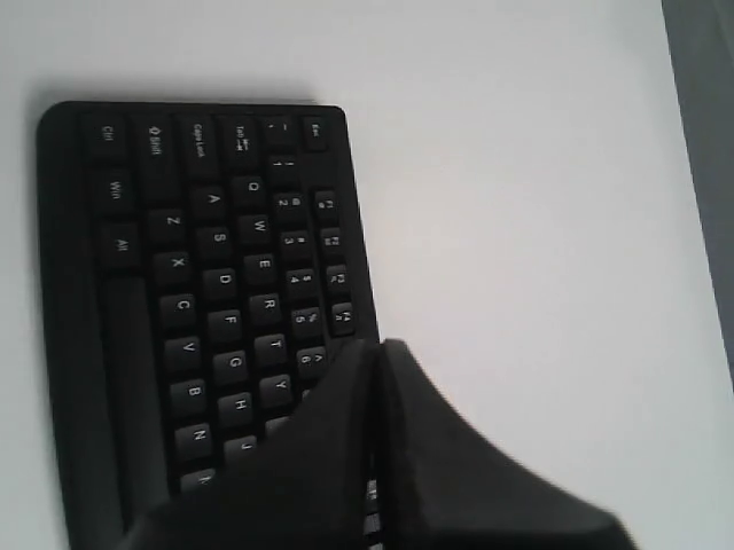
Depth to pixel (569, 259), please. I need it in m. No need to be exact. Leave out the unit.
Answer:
0.38
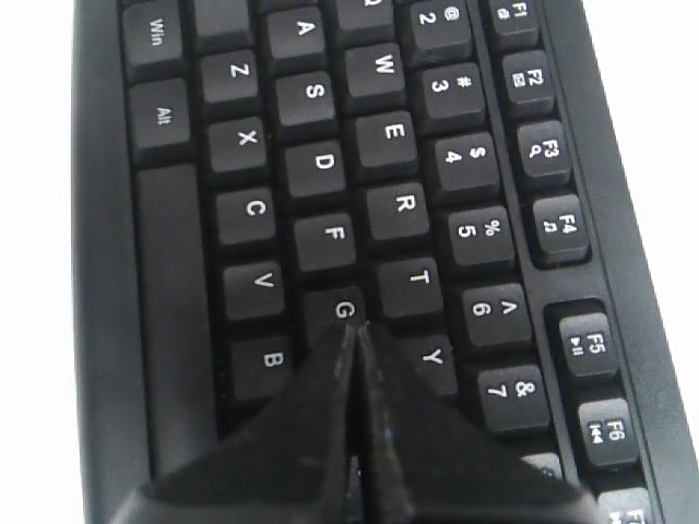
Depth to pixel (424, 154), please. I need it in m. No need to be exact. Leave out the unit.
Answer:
0.14
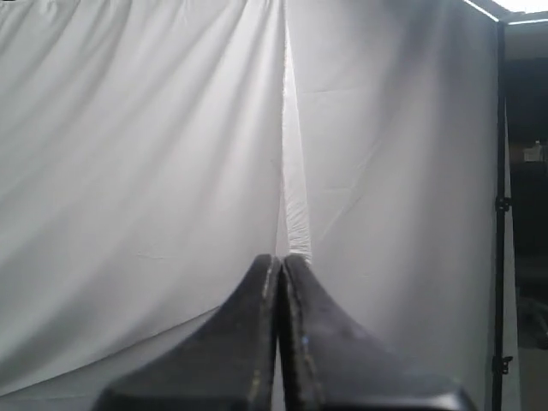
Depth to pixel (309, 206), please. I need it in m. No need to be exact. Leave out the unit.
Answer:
1.11
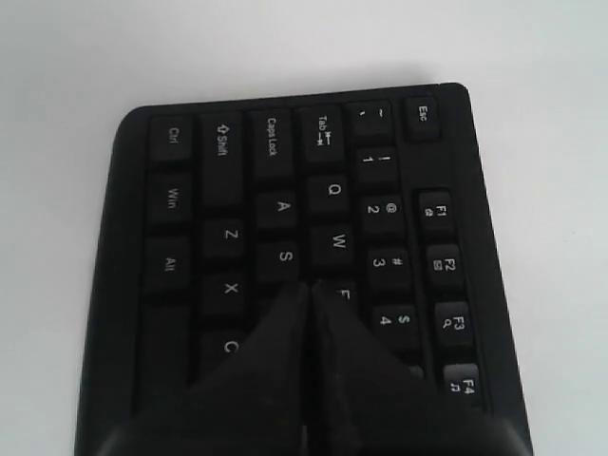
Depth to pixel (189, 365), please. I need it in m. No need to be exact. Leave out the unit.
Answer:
0.15
